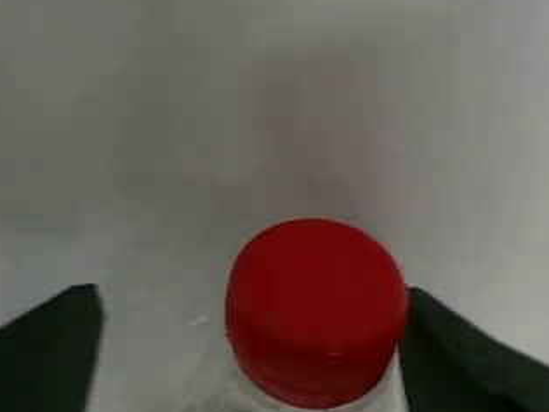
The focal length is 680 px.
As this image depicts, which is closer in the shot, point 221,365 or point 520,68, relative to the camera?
point 520,68

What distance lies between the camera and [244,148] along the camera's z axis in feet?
0.461

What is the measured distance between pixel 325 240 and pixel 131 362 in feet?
0.334

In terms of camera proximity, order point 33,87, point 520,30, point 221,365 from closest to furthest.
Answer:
point 520,30 → point 33,87 → point 221,365

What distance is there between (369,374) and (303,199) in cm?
4.5

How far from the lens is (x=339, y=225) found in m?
0.127

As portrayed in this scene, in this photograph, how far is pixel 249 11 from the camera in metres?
0.119

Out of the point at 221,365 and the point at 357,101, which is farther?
the point at 221,365

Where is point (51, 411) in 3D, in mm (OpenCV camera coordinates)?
(-38, 35, 114)

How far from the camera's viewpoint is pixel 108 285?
0.178m

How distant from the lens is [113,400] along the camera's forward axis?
0.220 metres

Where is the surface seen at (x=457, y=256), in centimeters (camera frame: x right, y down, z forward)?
(4.2, 1.2, 15.6)

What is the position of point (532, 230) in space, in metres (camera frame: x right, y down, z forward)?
(0.056, 0.005, 0.147)

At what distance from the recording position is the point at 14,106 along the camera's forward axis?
5.49 inches

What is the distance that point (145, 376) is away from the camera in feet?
0.680

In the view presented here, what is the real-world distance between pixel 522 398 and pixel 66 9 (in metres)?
0.098

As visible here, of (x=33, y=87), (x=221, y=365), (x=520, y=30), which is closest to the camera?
(x=520, y=30)

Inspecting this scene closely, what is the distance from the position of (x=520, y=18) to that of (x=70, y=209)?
4.13 inches

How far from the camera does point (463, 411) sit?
0.092 m

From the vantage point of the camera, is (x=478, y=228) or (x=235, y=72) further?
(x=478, y=228)

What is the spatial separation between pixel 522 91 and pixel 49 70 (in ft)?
0.293

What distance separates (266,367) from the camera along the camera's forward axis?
116mm
